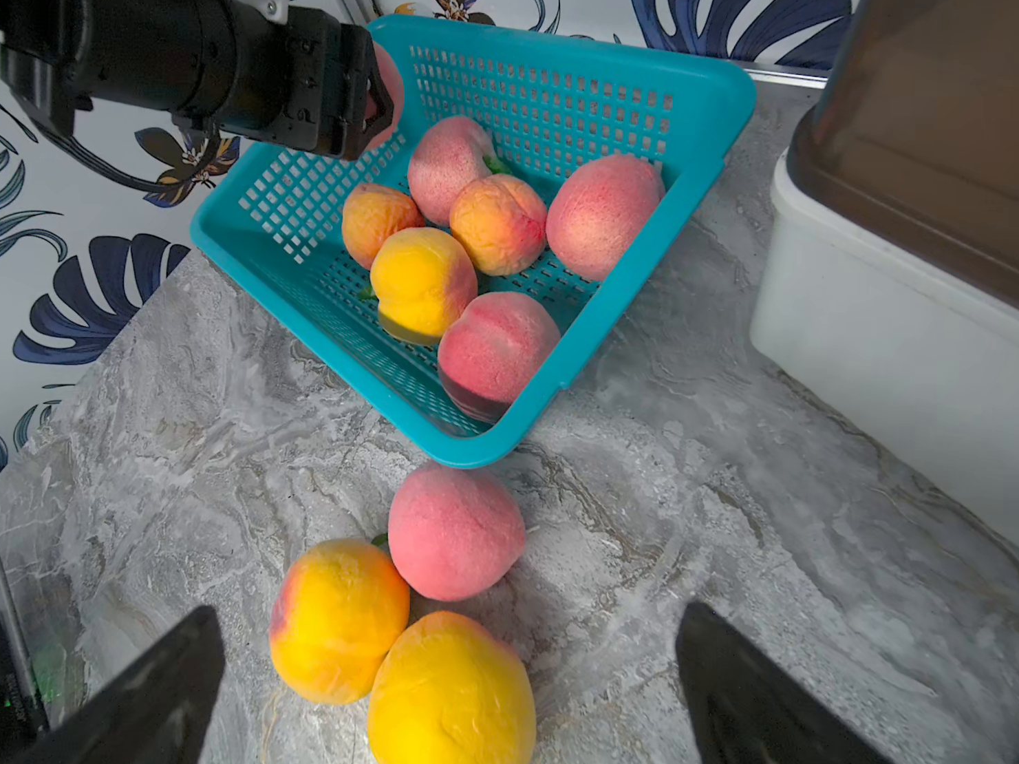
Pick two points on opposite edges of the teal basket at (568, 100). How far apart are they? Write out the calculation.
Physical span ≈ 26.3 cm
Edge pixels: (325, 362), (606, 43)
Apparent span = √((606 − 325)² + (362 − 43)²) = 425 px
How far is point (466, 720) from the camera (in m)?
0.201
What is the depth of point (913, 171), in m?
0.151
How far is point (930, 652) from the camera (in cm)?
21.1
